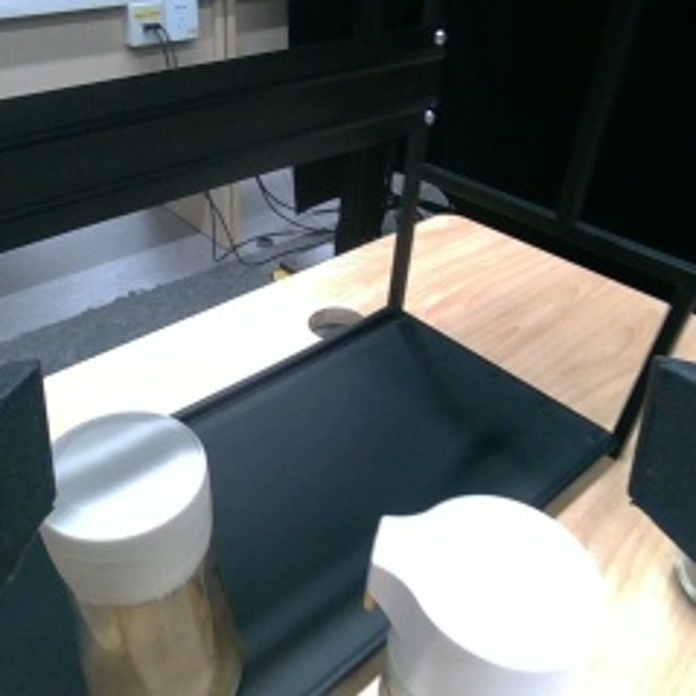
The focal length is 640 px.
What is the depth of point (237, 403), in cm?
42.0
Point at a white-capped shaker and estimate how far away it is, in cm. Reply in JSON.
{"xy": [487, 586], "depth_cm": 18.1}
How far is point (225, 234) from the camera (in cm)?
198.5
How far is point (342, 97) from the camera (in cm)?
34.7
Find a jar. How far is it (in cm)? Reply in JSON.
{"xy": [126, 525], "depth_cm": 18.7}
